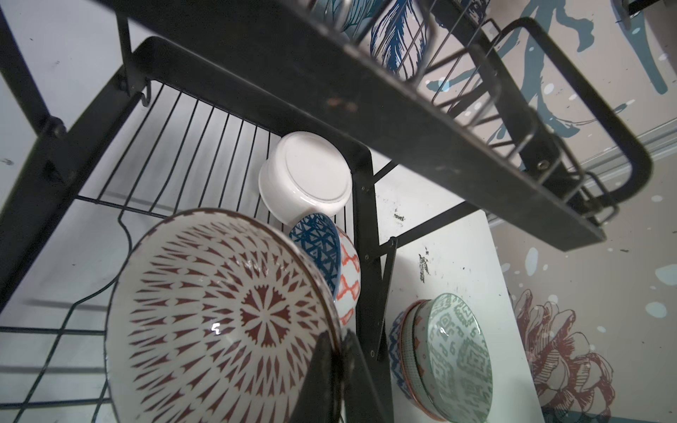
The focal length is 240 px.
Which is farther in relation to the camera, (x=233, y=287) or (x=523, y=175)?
(x=233, y=287)

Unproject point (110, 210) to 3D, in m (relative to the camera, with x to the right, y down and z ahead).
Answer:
(-0.200, 0.002, 0.210)

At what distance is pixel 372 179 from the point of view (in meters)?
0.33

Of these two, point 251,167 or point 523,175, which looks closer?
point 523,175

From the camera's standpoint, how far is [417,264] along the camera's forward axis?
417mm

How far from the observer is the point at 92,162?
196 millimetres

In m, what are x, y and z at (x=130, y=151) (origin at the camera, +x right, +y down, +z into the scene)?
(-0.206, -0.053, 0.237)

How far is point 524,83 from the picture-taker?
0.43m

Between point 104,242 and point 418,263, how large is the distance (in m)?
0.41

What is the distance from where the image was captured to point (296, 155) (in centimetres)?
26.1

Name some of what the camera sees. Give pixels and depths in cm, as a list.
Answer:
- orange-lattice bowl (350, 270): 18.8 cm
- red-patterned bowl (226, 314): 14.0 cm
- white bowl (307, 175): 25.9 cm
- blue-patterned bowl (316, 241): 23.0 cm

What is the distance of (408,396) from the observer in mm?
253

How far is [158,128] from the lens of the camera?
261mm

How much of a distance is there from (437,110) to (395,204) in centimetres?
40.2

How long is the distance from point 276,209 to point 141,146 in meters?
0.15

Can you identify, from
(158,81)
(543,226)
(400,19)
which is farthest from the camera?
(400,19)

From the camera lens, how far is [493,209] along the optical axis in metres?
0.10

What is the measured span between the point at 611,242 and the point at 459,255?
0.30 metres
